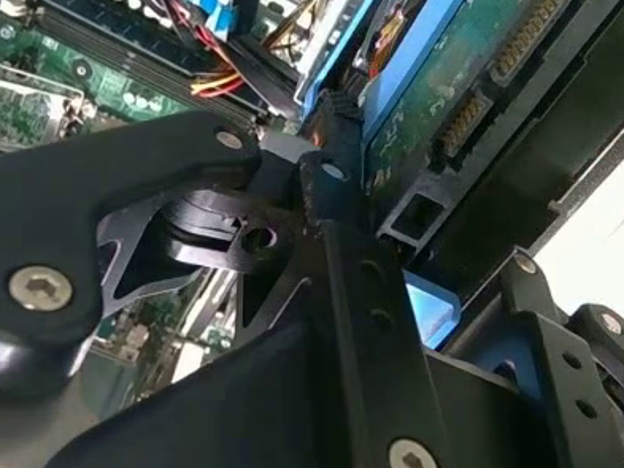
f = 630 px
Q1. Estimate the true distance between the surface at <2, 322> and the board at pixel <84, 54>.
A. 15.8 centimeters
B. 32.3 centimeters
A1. B.

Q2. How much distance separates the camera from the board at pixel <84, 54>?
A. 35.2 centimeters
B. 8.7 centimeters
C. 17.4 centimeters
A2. A.

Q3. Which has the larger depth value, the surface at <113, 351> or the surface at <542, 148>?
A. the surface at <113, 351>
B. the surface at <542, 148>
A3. A.

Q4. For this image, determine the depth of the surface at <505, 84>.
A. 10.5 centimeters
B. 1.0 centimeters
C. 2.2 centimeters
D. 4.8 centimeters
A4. A.

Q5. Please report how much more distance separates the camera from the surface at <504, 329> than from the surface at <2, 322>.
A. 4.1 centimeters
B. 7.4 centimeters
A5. A.

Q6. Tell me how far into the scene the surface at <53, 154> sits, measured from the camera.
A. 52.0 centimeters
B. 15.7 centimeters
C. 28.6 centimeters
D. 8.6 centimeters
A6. D.

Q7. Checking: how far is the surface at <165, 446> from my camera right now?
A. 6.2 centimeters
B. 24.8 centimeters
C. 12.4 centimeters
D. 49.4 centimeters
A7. A.

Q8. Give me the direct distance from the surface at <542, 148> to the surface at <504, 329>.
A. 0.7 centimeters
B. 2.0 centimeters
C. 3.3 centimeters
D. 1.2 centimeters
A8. C.

